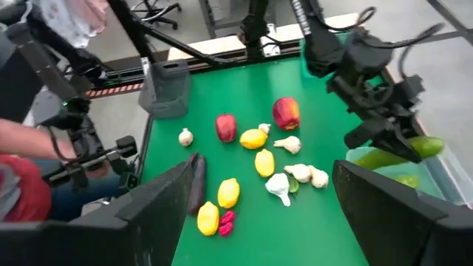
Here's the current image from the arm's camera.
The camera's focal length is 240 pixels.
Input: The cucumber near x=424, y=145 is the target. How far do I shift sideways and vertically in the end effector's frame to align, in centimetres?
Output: Right: 31.0cm; down: 10.6cm.
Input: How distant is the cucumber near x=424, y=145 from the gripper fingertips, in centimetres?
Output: 42.9cm.
